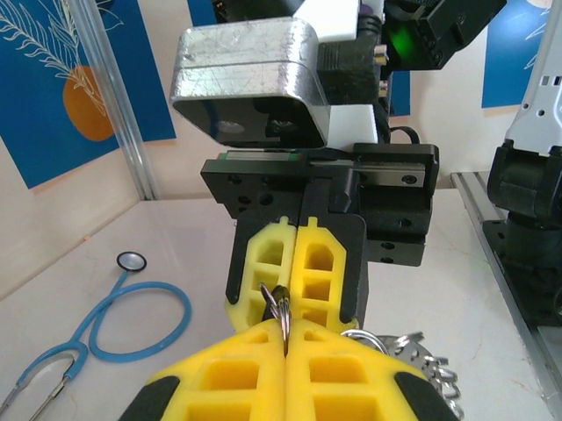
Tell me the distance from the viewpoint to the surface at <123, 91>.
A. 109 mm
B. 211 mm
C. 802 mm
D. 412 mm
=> C
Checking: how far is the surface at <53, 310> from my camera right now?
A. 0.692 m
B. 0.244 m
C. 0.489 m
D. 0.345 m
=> C
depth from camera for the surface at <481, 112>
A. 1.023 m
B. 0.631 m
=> B
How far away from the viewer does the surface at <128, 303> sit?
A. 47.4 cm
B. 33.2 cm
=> A
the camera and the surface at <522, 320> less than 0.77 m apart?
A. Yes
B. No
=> A
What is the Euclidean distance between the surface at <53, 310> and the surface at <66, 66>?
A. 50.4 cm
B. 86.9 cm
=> A
